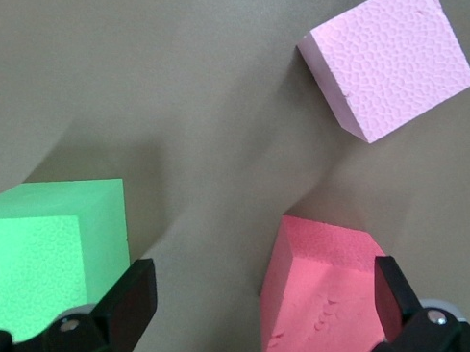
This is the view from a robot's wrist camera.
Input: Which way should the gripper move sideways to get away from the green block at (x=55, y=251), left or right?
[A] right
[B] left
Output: [A]
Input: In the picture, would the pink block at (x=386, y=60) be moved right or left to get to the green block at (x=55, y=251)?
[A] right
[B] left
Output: [B]
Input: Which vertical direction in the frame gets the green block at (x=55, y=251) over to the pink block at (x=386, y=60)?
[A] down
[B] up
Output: [B]
